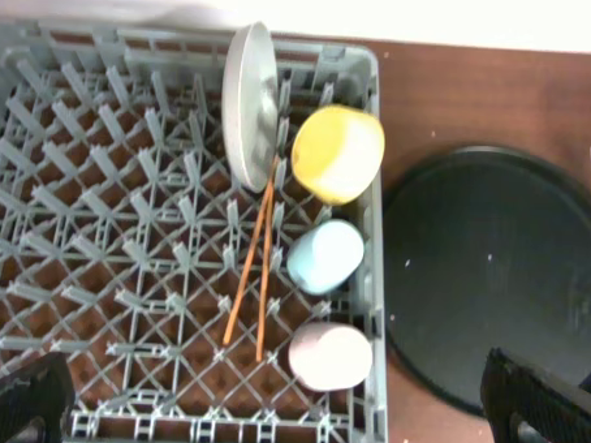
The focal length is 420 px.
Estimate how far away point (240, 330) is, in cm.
50.3
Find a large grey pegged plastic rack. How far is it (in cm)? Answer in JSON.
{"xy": [76, 244], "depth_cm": 47.1}
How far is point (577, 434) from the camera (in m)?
0.07
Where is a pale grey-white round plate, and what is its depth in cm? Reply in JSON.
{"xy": [258, 120], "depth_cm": 52.9}
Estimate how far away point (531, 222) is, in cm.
57.8
